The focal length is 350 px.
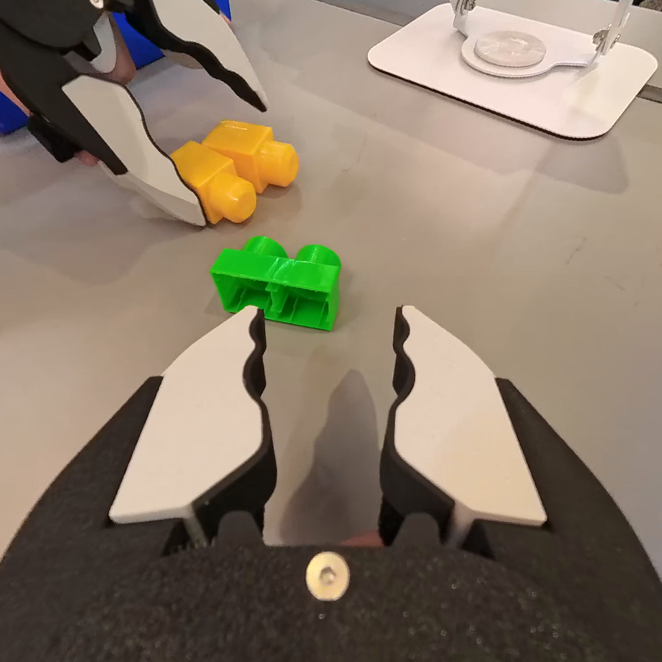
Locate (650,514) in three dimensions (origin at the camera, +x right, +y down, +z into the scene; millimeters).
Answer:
(134, 77, 144)

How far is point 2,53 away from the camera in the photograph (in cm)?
14.6

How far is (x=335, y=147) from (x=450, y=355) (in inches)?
9.26

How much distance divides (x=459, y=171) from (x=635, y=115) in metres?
0.16

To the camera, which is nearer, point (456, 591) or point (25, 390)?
point (456, 591)

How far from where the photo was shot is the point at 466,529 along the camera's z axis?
6.2 centimetres

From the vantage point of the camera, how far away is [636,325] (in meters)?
0.19

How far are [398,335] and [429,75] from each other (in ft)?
1.03

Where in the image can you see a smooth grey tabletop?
(478, 280)

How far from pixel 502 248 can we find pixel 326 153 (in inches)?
5.97

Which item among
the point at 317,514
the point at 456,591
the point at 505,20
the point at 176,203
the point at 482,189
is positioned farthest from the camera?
the point at 505,20

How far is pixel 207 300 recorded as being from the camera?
0.681 ft

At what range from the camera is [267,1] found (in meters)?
0.42

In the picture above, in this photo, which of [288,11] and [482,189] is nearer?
[482,189]

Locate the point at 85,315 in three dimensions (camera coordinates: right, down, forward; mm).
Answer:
(-144, -8, 205)

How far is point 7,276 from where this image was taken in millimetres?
222

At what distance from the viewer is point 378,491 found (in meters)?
0.15

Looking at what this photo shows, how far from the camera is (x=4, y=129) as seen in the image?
0.970ft
